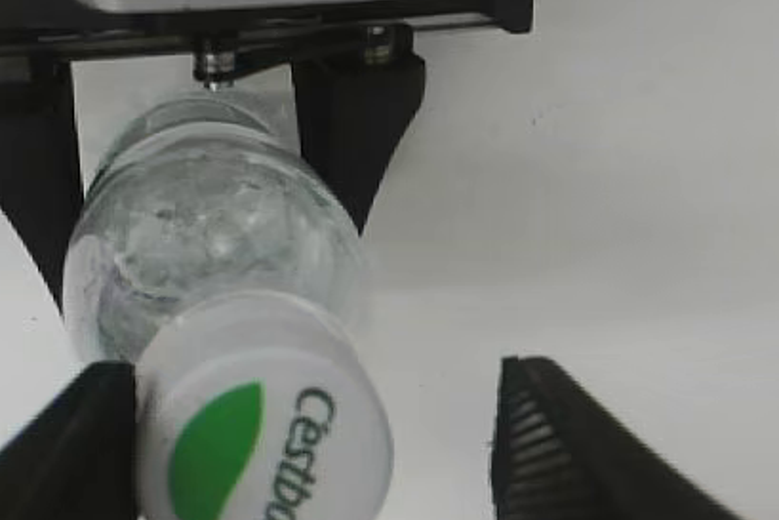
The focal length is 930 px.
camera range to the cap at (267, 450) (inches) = 4.3
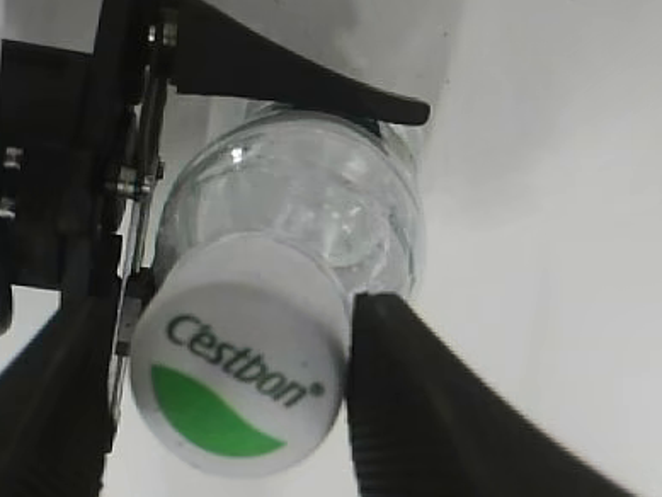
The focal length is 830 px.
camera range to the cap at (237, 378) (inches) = 4.4
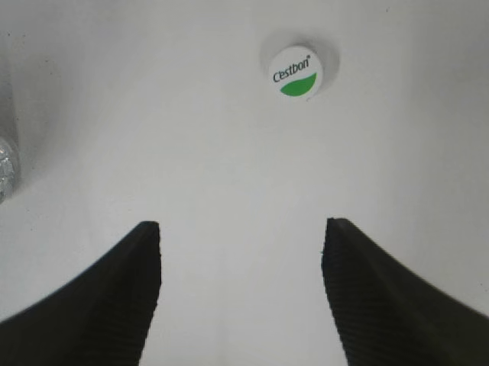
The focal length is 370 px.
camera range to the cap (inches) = 8.1
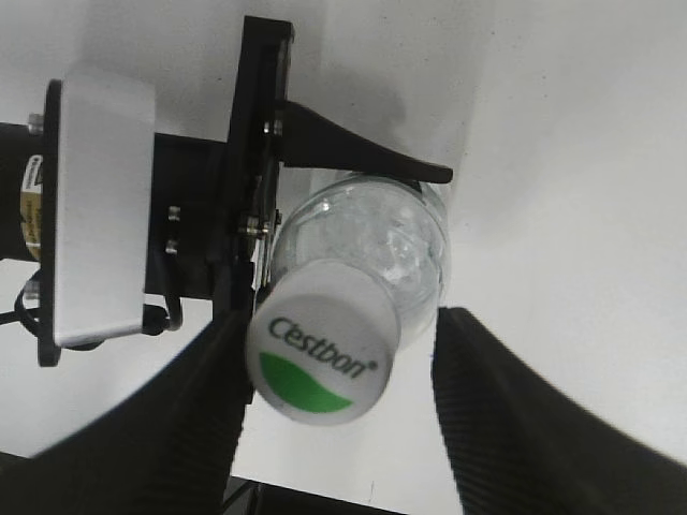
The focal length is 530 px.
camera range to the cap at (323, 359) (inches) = 4.3
